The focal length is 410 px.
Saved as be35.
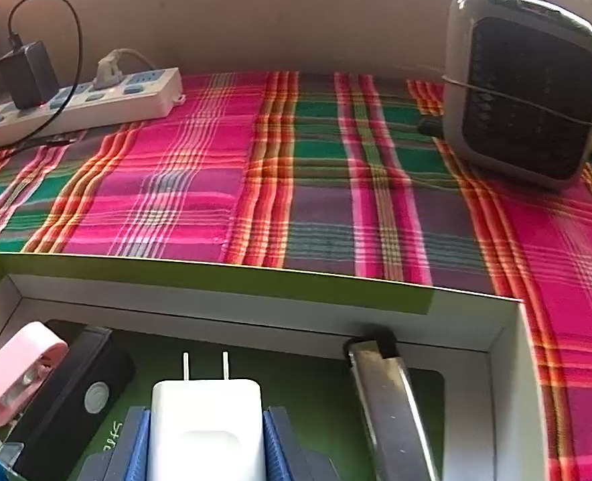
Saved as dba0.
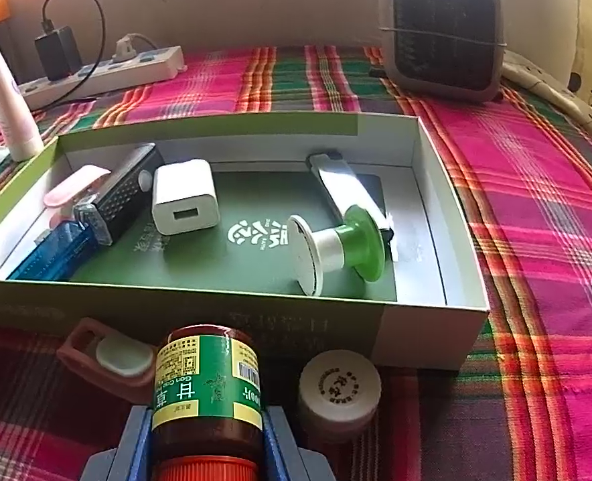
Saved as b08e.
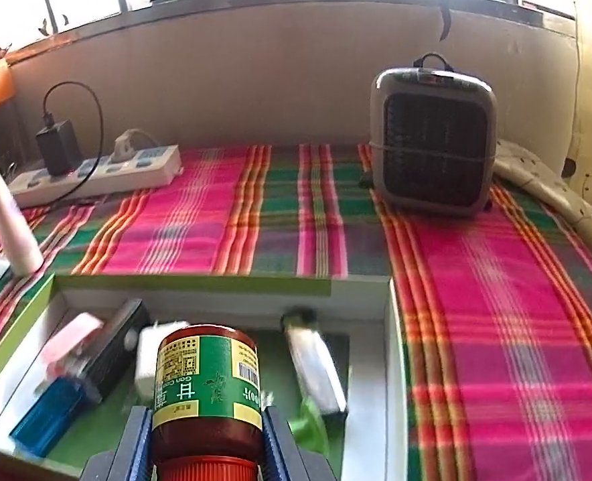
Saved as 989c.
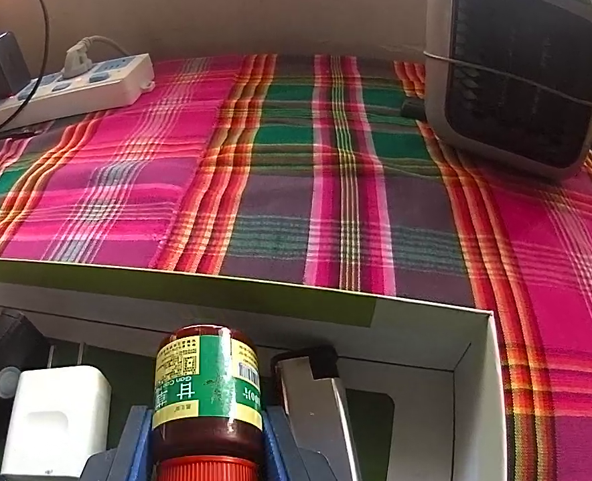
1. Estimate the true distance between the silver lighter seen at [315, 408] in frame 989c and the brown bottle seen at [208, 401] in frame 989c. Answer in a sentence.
The silver lighter seen at [315, 408] in frame 989c and the brown bottle seen at [208, 401] in frame 989c sit about 1.5 inches from each other.
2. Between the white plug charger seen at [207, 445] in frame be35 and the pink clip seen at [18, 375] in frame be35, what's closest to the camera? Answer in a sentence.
Between the white plug charger seen at [207, 445] in frame be35 and the pink clip seen at [18, 375] in frame be35, the lens is nearest to the white plug charger.
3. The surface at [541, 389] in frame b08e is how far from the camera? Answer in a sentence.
Seen from the camera, the surface at [541, 389] in frame b08e lies at a depth of 8.5 inches.
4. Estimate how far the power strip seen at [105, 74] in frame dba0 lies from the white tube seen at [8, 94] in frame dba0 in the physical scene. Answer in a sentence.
The distance of the white tube seen at [8, 94] in frame dba0 from the power strip seen at [105, 74] in frame dba0 is about 6.7 inches.
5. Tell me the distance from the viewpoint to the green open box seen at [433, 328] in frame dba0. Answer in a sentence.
Seen from the camera, the green open box seen at [433, 328] in frame dba0 lies at a depth of 5.2 inches.
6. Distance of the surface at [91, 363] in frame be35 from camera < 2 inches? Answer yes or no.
no
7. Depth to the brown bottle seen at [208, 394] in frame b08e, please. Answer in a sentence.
The depth of the brown bottle seen at [208, 394] in frame b08e is 3.9 inches.
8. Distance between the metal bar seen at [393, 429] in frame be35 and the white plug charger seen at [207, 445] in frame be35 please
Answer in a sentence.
The real-world distance between the metal bar seen at [393, 429] in frame be35 and the white plug charger seen at [207, 445] in frame be35 is approximately 2.7 inches.
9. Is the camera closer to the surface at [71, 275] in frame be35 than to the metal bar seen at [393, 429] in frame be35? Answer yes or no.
no
